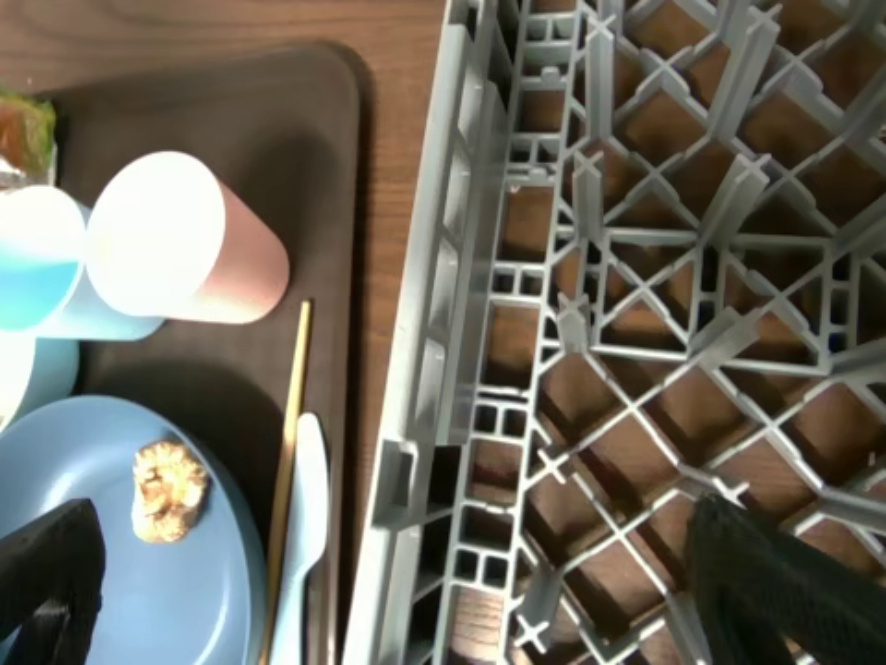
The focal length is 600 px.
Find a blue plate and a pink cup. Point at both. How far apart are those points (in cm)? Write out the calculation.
Blue plate: at (181, 588), depth ≈ 32.7 cm
Pink cup: at (157, 257), depth ≈ 30.7 cm
Gap in the image plane ≈ 17.9 cm
Depth gap = 32.7 - 30.7 = 2.0 cm
Straight-line distance = √(gap in the image plane² + depth gap²) = √(17.9² + 2.0²) = 18.0 cm
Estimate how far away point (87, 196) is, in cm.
40.2
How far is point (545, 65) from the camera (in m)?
0.314
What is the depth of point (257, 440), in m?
0.331
